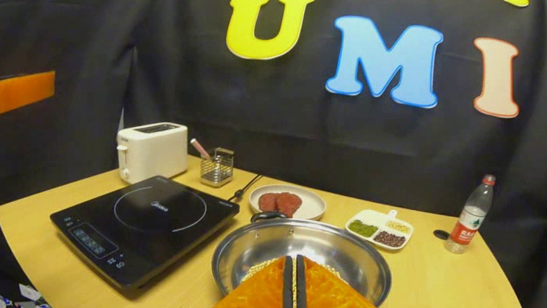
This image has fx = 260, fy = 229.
depth from camera for the spot at pixel column 351, row 114 75.7 cm
depth from camera for the spot at pixel column 291, row 5 74.8 cm
Does the camera see the spot at pixel column 211, row 135 at a greater distance than the spot at pixel column 406, row 30? Return a boolean. True
